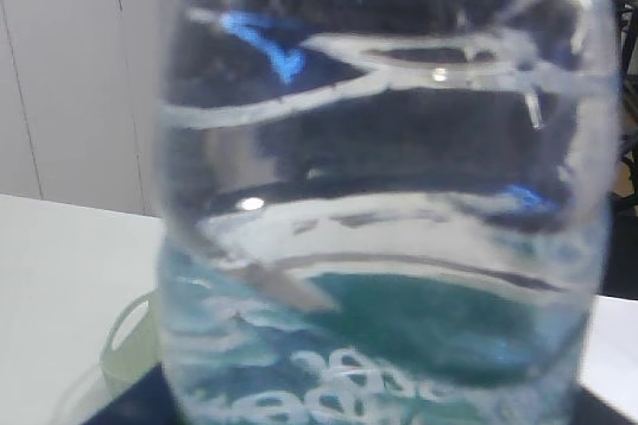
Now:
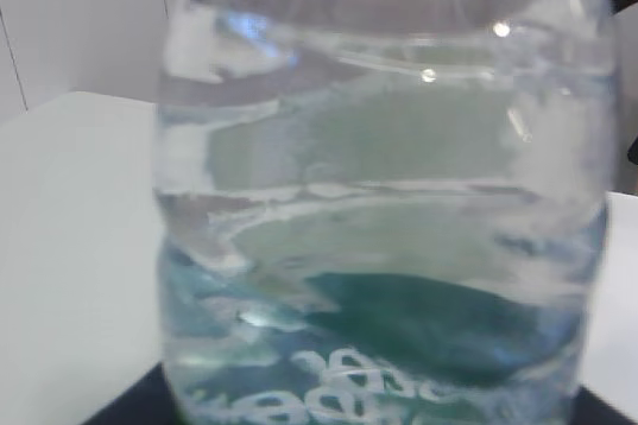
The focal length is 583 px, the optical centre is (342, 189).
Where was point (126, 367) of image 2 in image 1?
out of view
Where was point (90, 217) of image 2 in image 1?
out of view
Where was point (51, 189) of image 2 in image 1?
out of view
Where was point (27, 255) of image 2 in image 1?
out of view
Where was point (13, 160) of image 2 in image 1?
out of view
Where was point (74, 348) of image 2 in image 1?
out of view
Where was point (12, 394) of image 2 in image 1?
out of view
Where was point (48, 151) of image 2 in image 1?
out of view
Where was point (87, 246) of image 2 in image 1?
out of view
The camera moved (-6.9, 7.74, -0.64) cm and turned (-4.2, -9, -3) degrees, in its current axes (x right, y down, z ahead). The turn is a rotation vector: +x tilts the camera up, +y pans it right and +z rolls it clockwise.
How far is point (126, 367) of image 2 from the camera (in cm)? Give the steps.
Match in image 1: out of view, so can't triangulate
Depth by eye ~ 50.9 cm
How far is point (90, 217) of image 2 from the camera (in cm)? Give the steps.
Match in image 1: out of view, so can't triangulate
Depth by eye ~ 71.2 cm
